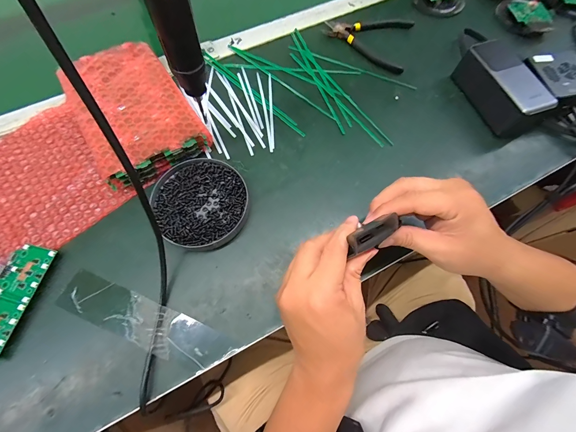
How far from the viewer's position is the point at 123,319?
290 mm

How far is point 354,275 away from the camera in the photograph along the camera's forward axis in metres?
0.243

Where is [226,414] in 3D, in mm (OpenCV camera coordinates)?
(-96, 311, 422)

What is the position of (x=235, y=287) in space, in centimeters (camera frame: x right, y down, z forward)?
(-5.9, 8.0, 30.3)

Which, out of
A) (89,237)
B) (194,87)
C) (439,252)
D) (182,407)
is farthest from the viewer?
(182,407)

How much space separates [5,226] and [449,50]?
0.661 metres

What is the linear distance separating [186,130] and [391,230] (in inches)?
10.47

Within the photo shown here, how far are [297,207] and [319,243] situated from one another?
0.350 ft

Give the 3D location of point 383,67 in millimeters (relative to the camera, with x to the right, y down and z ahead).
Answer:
(150, -232, 422)

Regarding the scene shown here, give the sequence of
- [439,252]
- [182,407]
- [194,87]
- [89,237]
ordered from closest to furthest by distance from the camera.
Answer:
[439,252] < [194,87] < [89,237] < [182,407]

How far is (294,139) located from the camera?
375mm

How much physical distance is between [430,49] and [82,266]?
57.7 cm

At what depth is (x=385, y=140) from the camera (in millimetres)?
375

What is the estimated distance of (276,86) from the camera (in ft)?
1.338

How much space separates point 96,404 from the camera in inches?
10.37

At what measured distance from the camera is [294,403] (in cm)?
23.1

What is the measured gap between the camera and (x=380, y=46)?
0.431 metres

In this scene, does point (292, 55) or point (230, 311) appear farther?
point (292, 55)

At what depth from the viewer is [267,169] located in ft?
1.169

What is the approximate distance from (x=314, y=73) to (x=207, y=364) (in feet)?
1.375

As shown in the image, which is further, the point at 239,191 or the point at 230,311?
the point at 239,191

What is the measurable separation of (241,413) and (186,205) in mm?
331

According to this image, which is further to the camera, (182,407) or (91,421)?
(182,407)
